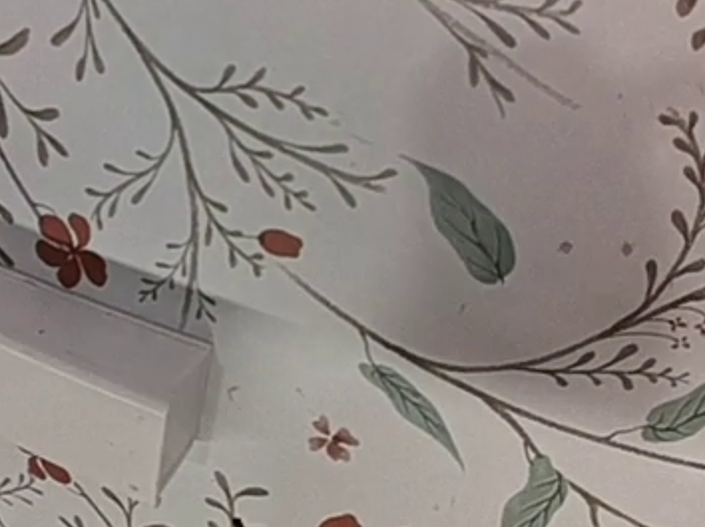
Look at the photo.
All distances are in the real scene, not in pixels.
spatial distance pixel x=120, y=370 to pixel x=694, y=243: 10.9 cm
farther of pixel x=120, y=370 and pixel x=323, y=460: Pixel x=323, y=460
range to pixel x=190, y=80: 12.0 cm
distance from camera to pixel x=694, y=243: 11.3 cm
depth at pixel x=8, y=120: 13.0 cm
Euclidean distance pixel x=596, y=510 to pixel x=8, y=120: 15.2 cm
camera range to pixel x=419, y=416: 13.6 cm
